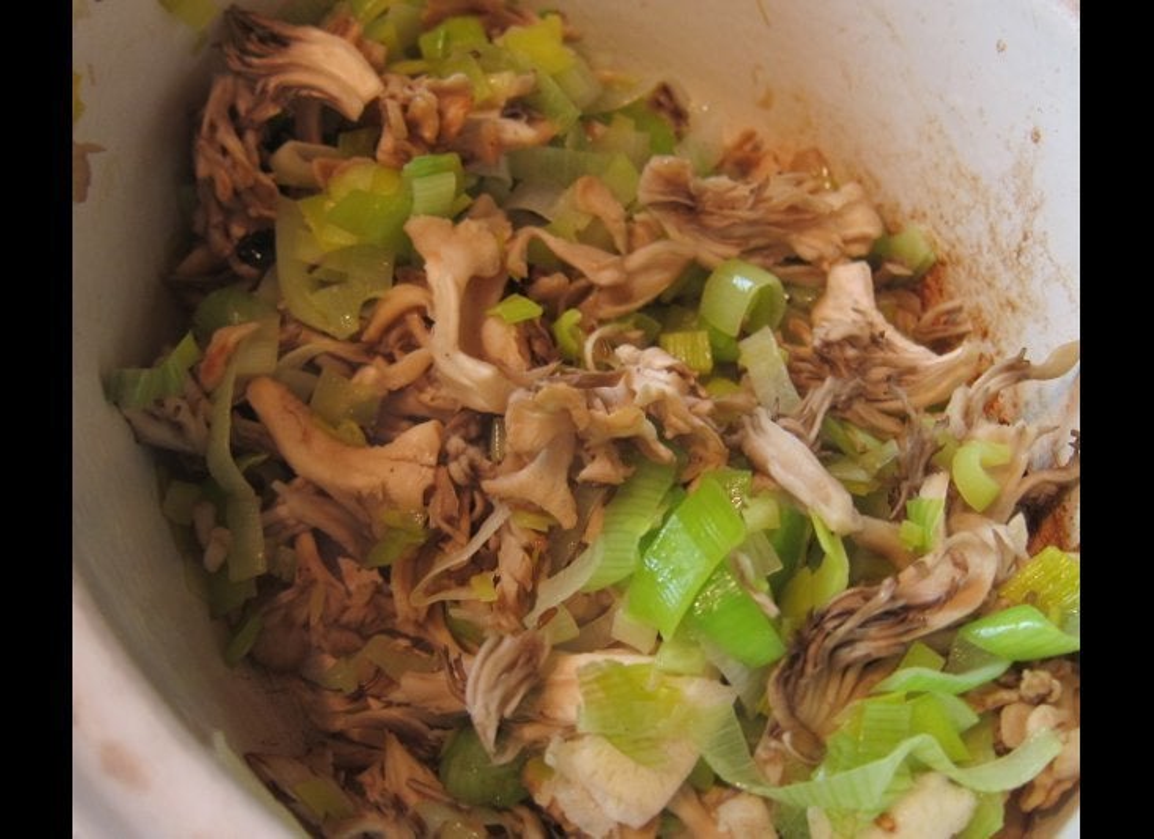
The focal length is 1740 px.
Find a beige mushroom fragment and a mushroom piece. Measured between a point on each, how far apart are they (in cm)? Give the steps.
Beige mushroom fragment: pixel (348, 463), depth: about 32.6 cm
Mushroom piece: pixel (879, 633), depth: about 30.3 cm
Gap in the image plane: about 10.0 cm
Depth gap = 32.6 - 30.3 = 2.3 cm
Straight-line distance = sqrt(gap in the image plane^2 + depth gap^2) = sqrt(10.0^2 + 2.3^2) = 10.3 cm
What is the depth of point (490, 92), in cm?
35.2
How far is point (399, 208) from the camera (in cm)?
34.0
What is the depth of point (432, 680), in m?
0.318
